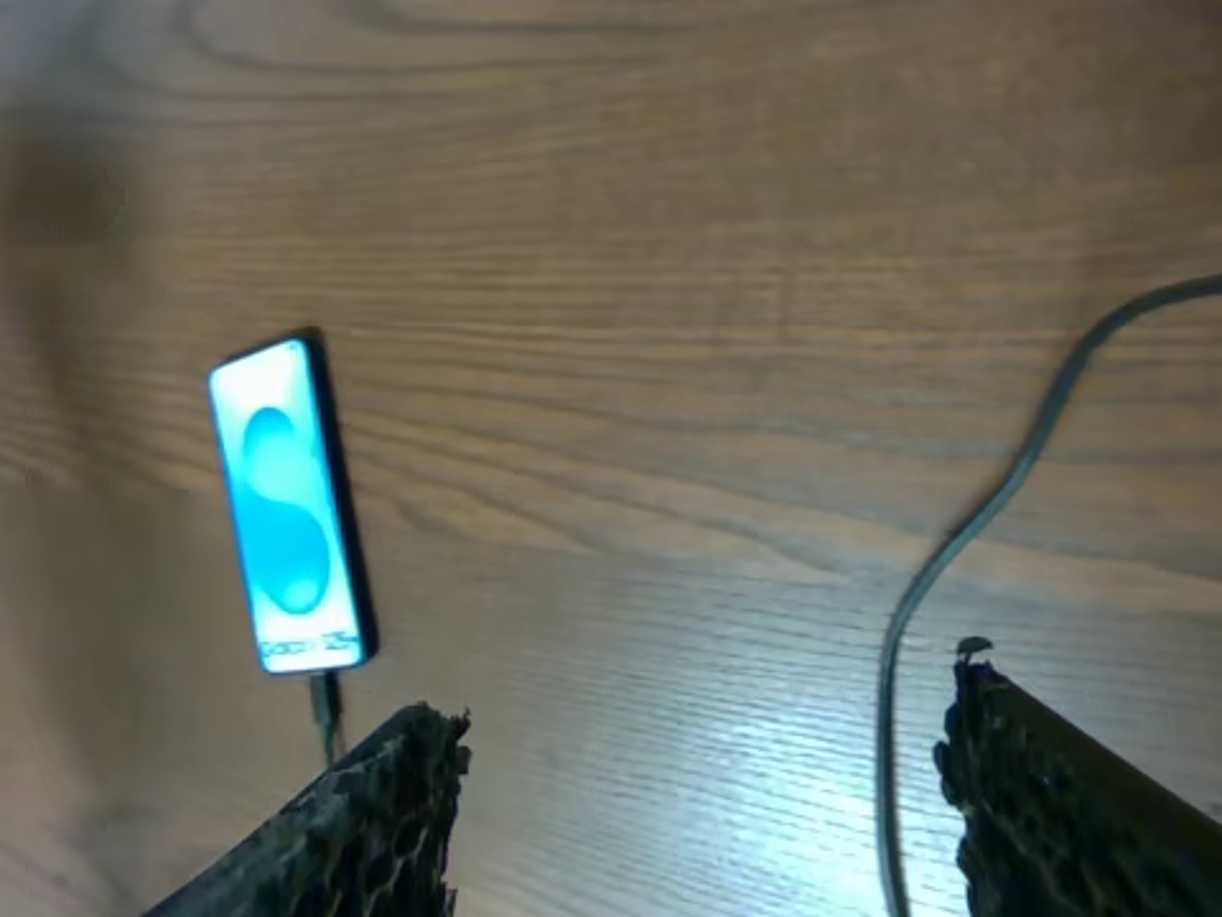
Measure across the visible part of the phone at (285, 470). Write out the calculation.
True size ≈ 15.8 cm
Endpoints: (262, 345), (321, 668)
Apparent size = √((321 - 262)² + (668 - 345)²) = 328 px
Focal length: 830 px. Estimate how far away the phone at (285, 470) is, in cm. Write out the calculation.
Depth = focal length × true size / apparent size = 830 × 15.8 / 328 = 40.0 cm
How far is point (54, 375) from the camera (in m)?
0.484
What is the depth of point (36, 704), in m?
0.513
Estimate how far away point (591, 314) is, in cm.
32.8
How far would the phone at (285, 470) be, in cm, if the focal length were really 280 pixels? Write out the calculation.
Depth = focal length × true size / apparent size = 280 × 15.8 / 328 = 13.5 cm
